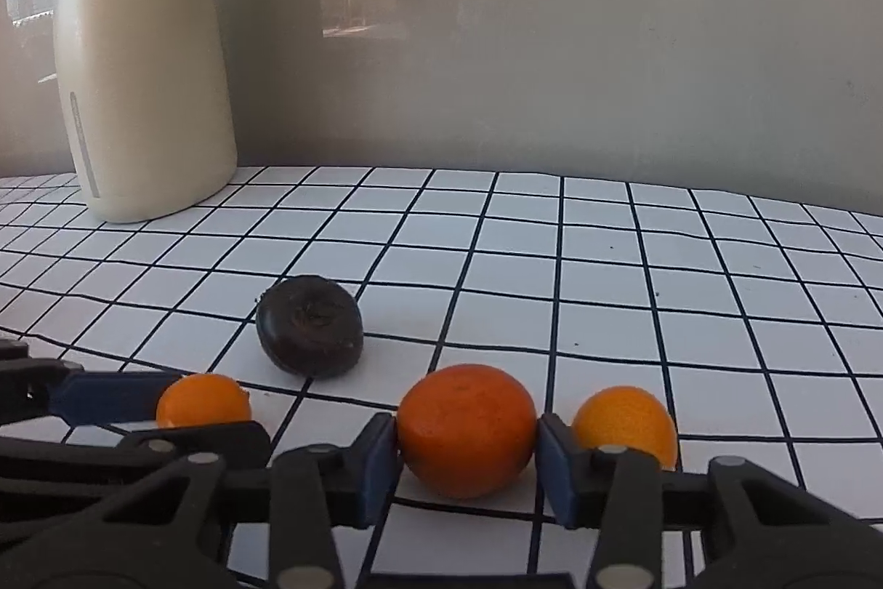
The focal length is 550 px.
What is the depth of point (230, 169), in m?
0.377
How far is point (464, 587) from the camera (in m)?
0.057
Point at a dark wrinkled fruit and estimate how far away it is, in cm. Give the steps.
Location: (308, 320)
Edges: (256, 326), (362, 326)
Size in the image = 362 - 256 = 106 px
True size ≈ 4.2 cm
Distance = focal length × true size / size in the image = 550 × 4.2 / 106 = 21.8 cm
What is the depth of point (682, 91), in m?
0.355
